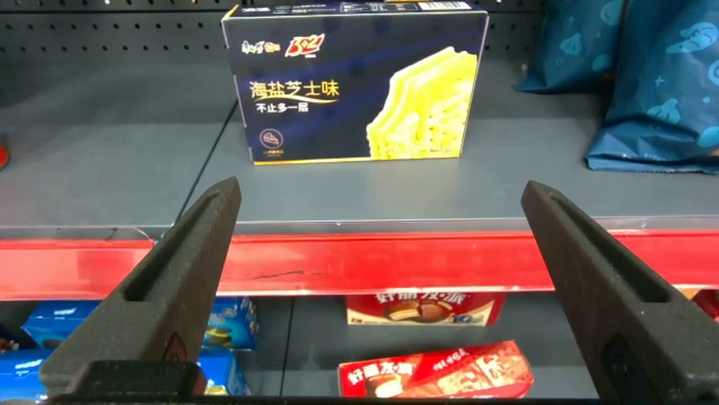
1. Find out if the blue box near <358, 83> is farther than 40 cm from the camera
No
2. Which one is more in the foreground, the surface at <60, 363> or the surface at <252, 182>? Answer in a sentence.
Of the two, the surface at <60, 363> and the surface at <252, 182>, the one nearest the camera is the surface at <60, 363>.
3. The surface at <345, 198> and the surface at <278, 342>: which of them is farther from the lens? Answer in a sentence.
Between the surface at <345, 198> and the surface at <278, 342>, the object deeper in the scene is the surface at <278, 342>.
